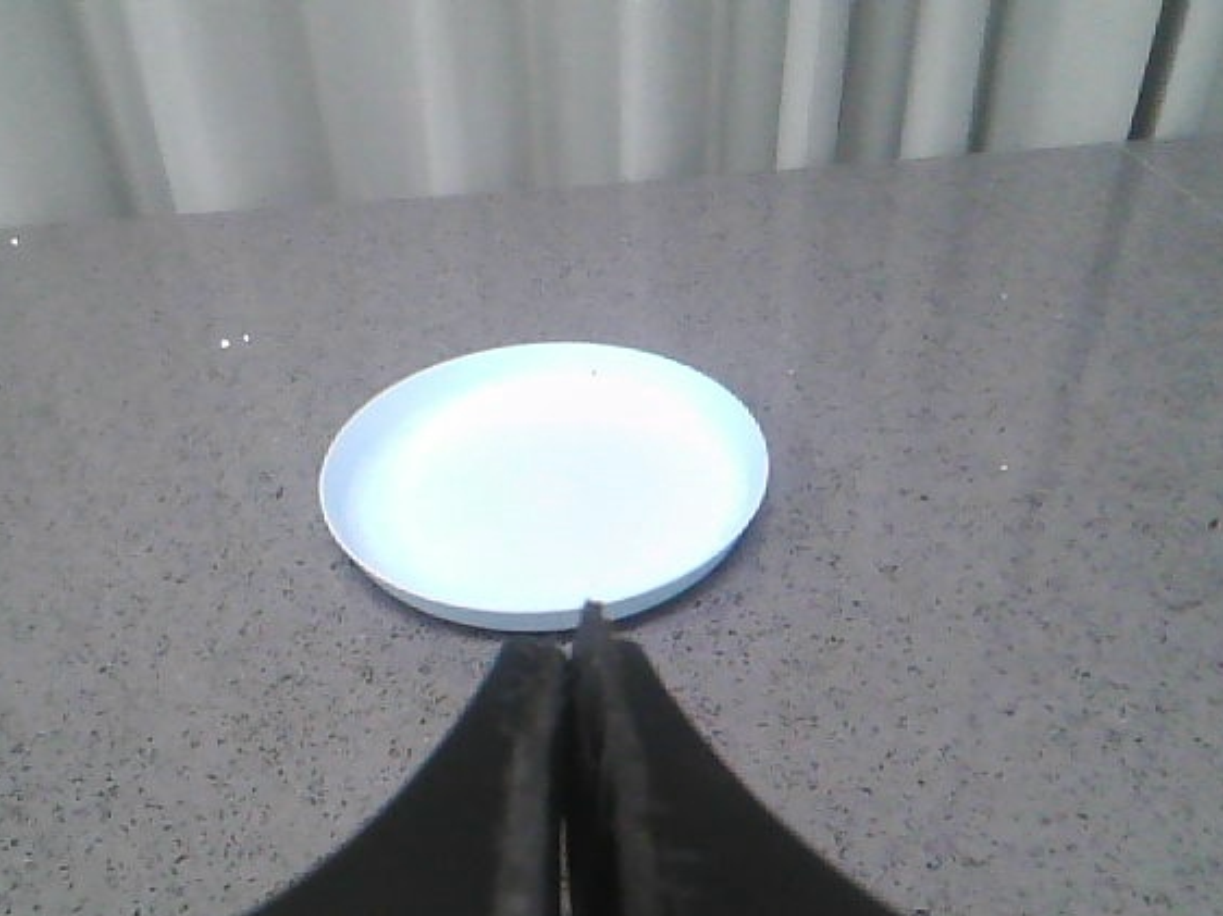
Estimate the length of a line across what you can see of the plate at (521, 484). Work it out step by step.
Real size ≈ 18.0 cm
Opposite edges: (320, 487), (764, 487)
Size in pixels = 764 - 320 = 444 px
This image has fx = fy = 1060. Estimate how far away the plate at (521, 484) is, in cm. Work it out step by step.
Distance from the camera = focal length × real size / size in pixels = 1060 × 18.0 / 444 = 43.0 cm
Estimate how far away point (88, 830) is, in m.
0.334
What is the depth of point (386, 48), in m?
0.676
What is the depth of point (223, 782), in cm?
34.6
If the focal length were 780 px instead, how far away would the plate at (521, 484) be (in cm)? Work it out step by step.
Distance from the camera = focal length × real size / size in pixels = 780 × 18.0 / 444 = 31.6 cm
